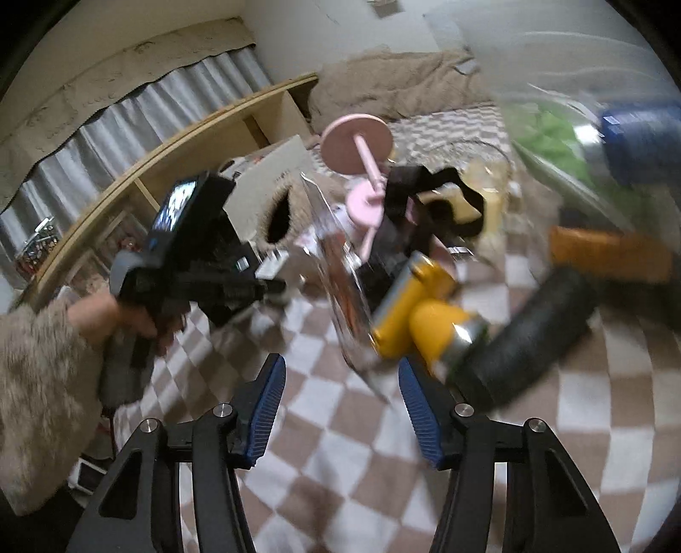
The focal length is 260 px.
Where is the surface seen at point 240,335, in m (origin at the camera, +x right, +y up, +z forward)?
(-0.128, -0.054, 0.305)

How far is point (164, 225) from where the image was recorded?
0.183 meters

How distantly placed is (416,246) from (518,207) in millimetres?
156

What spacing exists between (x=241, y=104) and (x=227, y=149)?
0.845ft

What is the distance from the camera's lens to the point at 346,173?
0.338m

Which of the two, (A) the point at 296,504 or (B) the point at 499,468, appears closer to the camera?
(B) the point at 499,468

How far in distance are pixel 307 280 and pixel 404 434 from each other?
0.215m

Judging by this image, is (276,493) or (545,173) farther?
(276,493)

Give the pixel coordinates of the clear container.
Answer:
(566, 141)

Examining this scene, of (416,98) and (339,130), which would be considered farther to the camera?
(416,98)

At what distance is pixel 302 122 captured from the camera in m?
0.915

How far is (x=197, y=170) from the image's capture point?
2.654ft

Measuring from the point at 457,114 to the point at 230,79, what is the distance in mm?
1059

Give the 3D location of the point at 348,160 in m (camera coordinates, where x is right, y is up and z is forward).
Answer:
(0.006, 0.174, 0.316)

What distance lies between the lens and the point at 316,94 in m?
0.841

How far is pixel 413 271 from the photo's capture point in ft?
0.595

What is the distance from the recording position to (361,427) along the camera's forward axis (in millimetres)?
167

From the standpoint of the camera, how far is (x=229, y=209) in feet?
1.588
